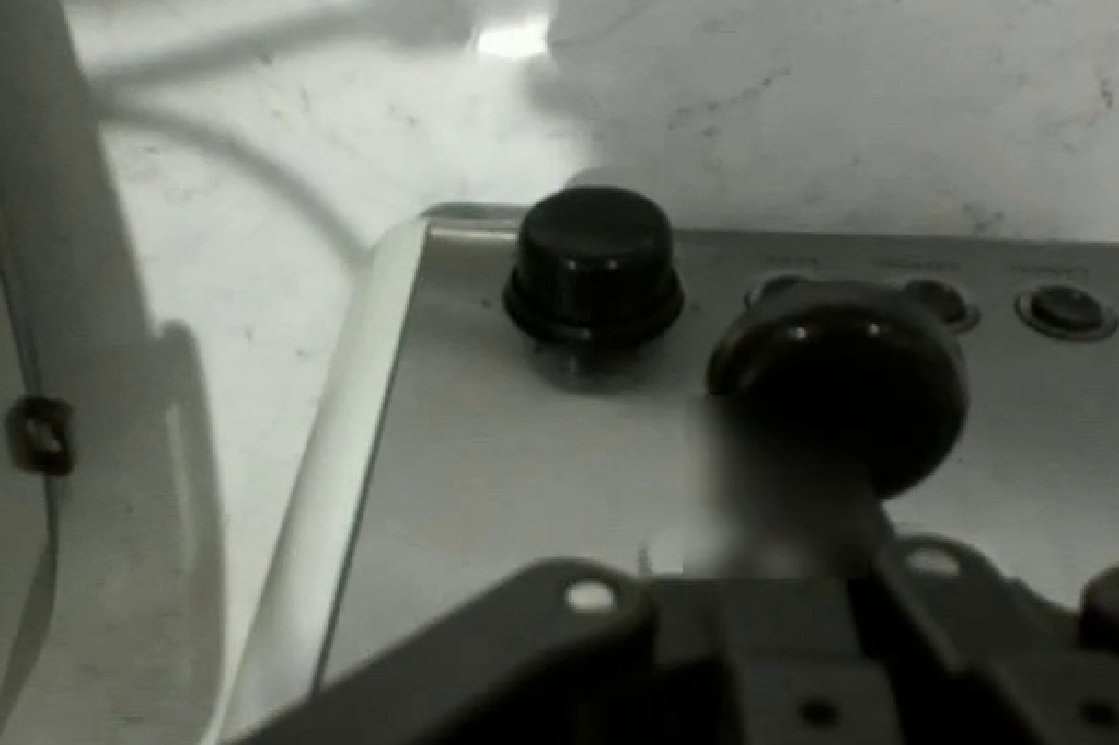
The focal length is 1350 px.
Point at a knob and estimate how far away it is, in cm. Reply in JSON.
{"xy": [595, 284], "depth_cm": 21.2}
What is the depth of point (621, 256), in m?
0.211
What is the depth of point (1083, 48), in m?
0.246
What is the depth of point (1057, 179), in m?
0.262
